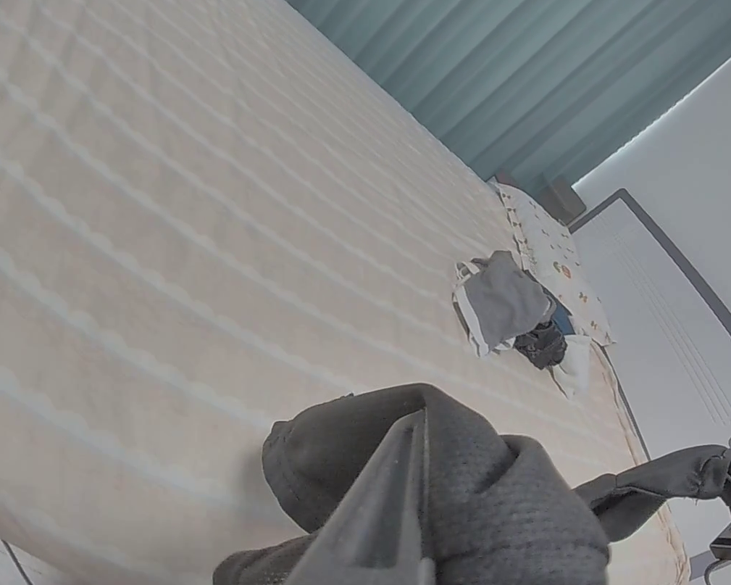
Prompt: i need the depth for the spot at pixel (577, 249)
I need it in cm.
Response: around 151.2 centimetres

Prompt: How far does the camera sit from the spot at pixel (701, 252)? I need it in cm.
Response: around 99.6 centimetres

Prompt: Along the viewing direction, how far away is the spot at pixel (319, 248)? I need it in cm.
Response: around 53.8 centimetres

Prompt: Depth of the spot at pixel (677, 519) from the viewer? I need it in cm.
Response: around 72.9 centimetres

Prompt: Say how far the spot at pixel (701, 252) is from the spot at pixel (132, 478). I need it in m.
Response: around 1.557 metres

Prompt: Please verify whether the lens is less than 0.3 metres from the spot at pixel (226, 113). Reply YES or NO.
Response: NO

